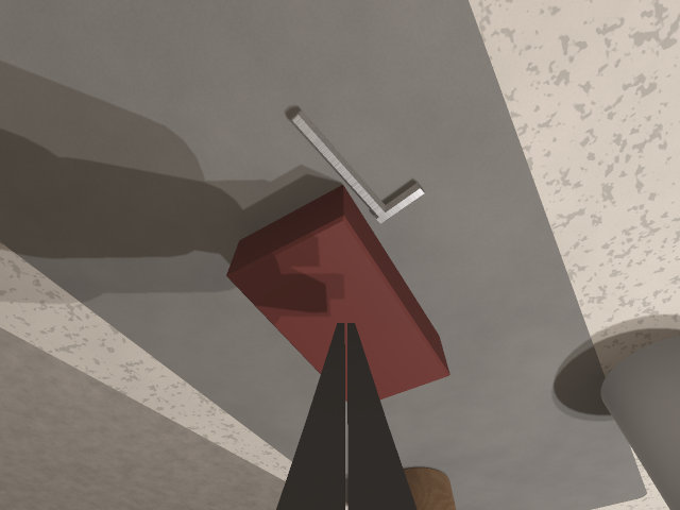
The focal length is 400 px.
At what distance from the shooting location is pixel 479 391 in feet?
0.78

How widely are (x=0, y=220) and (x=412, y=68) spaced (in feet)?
0.59

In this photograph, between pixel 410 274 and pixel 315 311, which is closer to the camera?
pixel 315 311

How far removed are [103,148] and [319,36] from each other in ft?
0.30

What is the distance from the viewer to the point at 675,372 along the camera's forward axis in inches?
7.88

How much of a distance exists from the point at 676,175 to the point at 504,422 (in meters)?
0.17

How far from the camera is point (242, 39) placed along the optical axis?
0.13 meters

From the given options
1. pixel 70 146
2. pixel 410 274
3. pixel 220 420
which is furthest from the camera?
pixel 220 420

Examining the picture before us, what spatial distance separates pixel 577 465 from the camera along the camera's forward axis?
0.29m

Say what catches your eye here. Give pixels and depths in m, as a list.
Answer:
- hex key (351, 173): 0.153 m
- block (335, 284): 0.155 m

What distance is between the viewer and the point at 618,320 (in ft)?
0.68

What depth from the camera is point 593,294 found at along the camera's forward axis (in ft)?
0.64

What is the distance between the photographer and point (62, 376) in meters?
1.50

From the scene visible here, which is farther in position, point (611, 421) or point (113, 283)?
point (611, 421)

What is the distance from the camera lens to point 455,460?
0.28 metres

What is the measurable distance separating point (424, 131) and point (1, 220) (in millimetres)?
180

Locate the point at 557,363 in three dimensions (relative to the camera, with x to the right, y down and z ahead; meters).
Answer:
(0.122, 0.061, 0.225)

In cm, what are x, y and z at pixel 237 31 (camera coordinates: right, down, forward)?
(-3.3, -7.3, 13.0)
